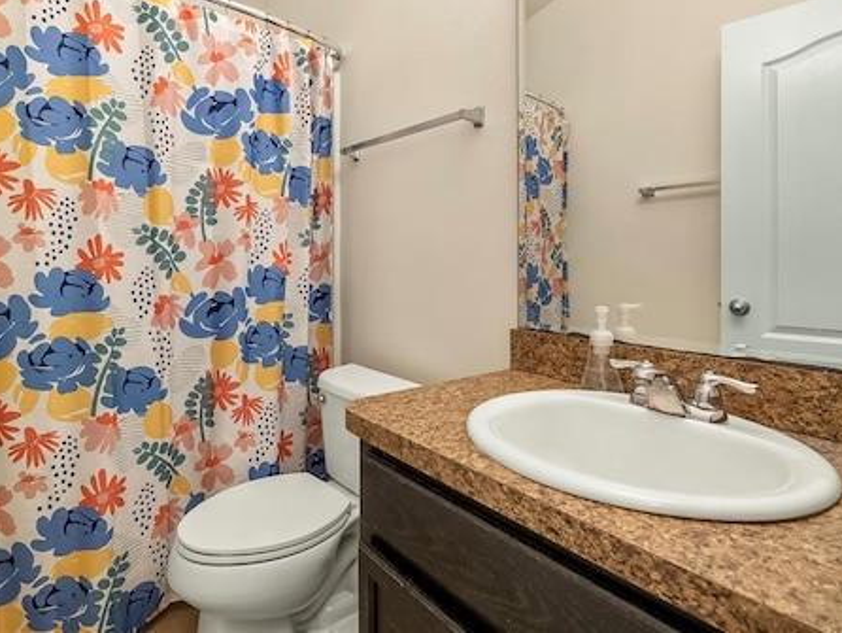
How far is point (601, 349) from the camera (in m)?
0.857
